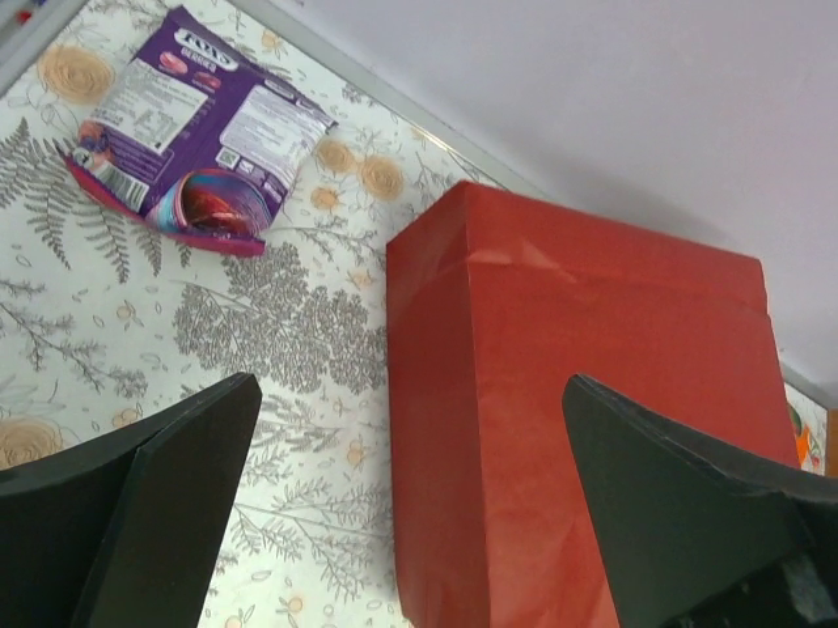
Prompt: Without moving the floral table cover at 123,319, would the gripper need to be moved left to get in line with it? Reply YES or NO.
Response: YES

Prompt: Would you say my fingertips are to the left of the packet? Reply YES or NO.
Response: NO

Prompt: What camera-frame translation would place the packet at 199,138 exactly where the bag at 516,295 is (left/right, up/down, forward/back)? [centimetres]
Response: right: 19.9 centimetres, then down: 10.2 centimetres, then back: 2.4 centimetres

